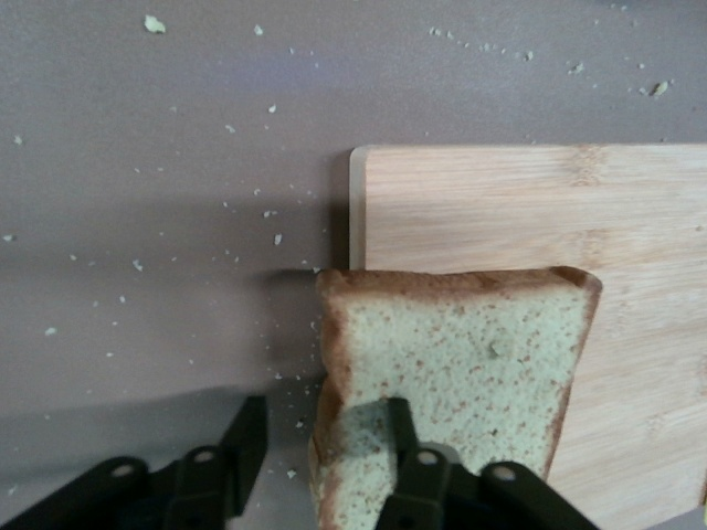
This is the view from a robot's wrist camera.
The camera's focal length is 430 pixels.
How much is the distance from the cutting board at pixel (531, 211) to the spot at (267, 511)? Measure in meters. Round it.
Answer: About 0.17 m
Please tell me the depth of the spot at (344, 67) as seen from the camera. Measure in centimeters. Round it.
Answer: About 15 cm
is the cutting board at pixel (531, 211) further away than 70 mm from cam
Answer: Yes
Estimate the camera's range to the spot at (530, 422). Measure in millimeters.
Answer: About 177 mm
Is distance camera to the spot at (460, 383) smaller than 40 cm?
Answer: Yes
